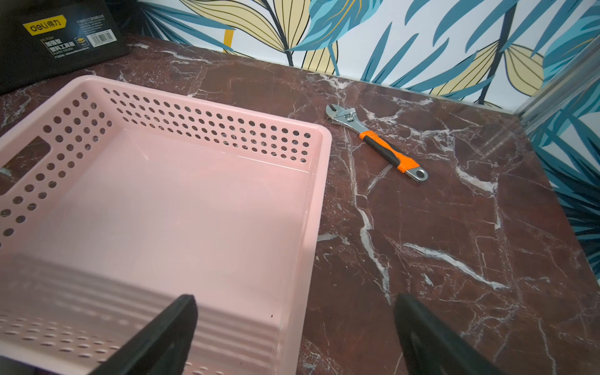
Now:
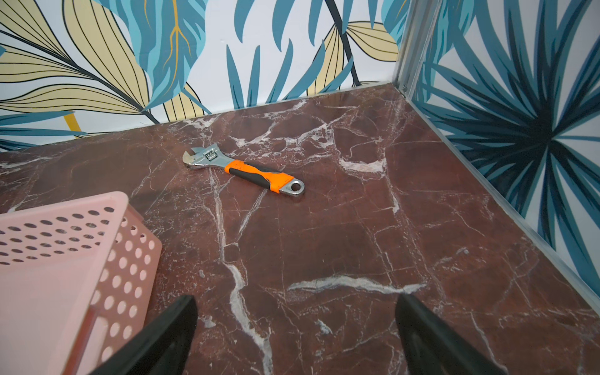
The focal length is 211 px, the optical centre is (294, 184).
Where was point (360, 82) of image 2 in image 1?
[484, 102]
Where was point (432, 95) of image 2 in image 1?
[553, 143]
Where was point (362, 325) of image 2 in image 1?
[455, 291]
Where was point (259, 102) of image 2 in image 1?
[384, 83]
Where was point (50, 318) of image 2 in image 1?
[235, 189]
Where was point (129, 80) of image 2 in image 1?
[293, 20]
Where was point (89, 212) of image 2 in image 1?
[293, 131]
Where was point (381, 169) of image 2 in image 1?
[491, 190]
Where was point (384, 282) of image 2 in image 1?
[477, 272]
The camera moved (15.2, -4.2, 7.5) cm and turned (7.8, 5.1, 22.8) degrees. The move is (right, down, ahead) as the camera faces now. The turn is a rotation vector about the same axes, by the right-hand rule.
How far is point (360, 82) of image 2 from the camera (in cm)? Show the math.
Match in image 1: (484, 102)
Lens distortion: small, but non-square pixels can throw off triangulation
Estimated depth ~ 46.3 cm
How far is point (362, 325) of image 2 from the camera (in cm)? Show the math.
Match in image 1: (455, 291)
Lens distortion: small, but non-square pixels can throw off triangulation
Estimated depth ~ 18.7 cm
